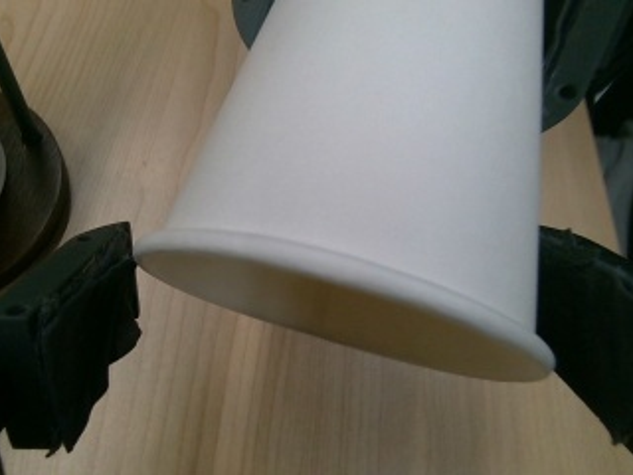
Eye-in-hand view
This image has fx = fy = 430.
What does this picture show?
A plain white cup is held tilted with its open rim facing down between dark gripper fingers, above a light wood surface with a dark round base at the left edge.
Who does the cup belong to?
Can't tell from the photo.
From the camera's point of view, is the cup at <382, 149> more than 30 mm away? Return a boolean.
True
